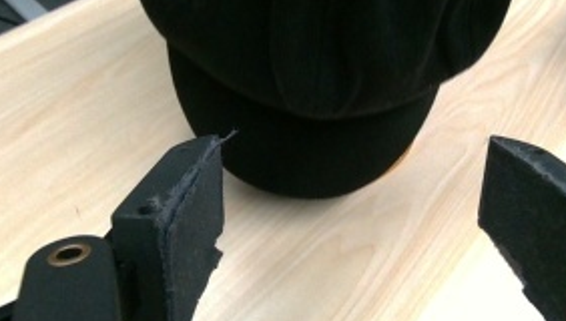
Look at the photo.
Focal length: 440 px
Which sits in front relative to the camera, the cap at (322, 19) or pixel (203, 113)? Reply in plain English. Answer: Of the cap at (322, 19) and pixel (203, 113), the one in front from the camera's view is the cap at (322, 19).
